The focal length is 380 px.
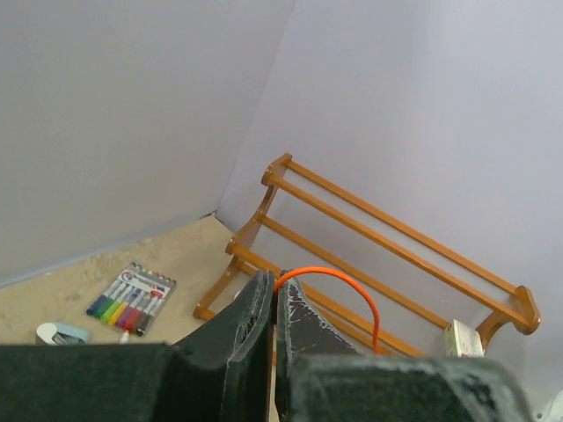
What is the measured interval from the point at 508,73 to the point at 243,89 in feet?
1.632

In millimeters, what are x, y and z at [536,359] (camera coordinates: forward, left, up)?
(677, -475, -277)

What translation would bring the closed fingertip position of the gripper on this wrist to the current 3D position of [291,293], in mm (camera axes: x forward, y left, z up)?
(-35, -5, 2)

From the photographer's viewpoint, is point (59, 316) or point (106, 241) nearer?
point (59, 316)

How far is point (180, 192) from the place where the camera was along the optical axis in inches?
33.49

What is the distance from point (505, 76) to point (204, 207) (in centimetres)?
70.2

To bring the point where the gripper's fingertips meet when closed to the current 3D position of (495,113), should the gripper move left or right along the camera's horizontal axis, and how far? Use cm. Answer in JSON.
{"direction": "right", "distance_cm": 36.9}

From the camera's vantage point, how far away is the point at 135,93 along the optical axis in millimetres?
604

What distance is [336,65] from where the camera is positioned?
761mm

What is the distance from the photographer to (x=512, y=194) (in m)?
0.643

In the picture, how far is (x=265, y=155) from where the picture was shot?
35.69 inches

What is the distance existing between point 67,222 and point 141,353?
0.716m

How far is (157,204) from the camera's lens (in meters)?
0.815

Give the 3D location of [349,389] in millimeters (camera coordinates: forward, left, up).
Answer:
(30, -6, -15)

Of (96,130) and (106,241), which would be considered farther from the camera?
(106,241)

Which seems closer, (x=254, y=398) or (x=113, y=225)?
(x=254, y=398)

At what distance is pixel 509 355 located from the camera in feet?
2.306

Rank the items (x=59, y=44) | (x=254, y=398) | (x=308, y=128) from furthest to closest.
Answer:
(x=308, y=128), (x=59, y=44), (x=254, y=398)

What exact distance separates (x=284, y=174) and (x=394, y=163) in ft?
0.724

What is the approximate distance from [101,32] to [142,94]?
121mm

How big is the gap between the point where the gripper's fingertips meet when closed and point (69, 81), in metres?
0.505

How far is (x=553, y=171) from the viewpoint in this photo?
0.603 metres

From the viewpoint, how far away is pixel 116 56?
1.787 ft

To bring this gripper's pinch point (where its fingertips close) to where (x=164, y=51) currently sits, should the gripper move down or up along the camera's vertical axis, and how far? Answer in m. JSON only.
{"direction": "up", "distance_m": 0.277}

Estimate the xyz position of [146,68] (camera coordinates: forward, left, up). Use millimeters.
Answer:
(595, 209, 222)

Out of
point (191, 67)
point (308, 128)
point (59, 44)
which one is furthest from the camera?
point (308, 128)

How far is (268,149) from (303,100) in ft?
0.469
